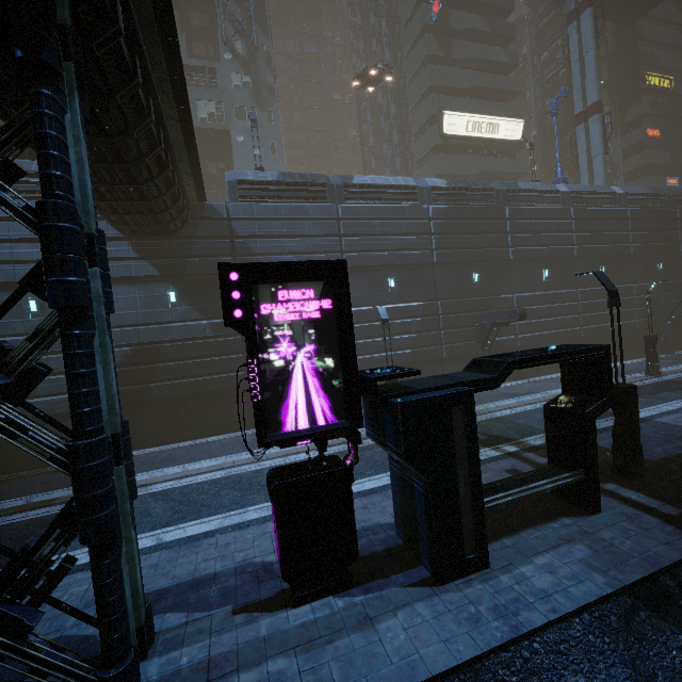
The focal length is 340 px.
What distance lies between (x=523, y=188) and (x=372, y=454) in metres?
22.4

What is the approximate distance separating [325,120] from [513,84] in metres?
31.7

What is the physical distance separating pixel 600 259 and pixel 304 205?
23105 millimetres

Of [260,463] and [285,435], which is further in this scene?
[260,463]

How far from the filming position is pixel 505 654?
4922 millimetres

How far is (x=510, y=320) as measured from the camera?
19422 millimetres

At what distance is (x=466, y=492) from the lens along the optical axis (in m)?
6.34

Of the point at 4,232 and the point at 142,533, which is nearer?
the point at 142,533

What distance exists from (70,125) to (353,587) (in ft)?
28.3

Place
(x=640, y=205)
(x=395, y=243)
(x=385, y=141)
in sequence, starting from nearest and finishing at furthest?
(x=395, y=243) < (x=640, y=205) < (x=385, y=141)

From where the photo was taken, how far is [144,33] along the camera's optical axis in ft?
26.1

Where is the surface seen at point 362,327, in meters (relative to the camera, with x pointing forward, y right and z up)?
(19.91, 1.28, 0.78)

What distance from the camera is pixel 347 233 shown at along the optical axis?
64.5 feet

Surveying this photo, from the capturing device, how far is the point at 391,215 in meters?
20.5

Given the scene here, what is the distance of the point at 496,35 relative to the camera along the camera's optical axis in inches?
1479

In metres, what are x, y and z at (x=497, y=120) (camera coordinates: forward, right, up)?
(36.25, 16.60, 23.39)

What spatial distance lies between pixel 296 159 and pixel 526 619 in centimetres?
6450

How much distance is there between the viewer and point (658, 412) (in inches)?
554

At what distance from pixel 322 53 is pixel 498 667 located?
3058 inches

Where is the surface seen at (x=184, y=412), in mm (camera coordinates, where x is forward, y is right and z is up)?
(17188, -7869, -3625)

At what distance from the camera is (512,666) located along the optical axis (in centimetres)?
486

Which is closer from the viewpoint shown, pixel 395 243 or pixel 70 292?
pixel 70 292

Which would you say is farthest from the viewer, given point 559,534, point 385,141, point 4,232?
point 385,141
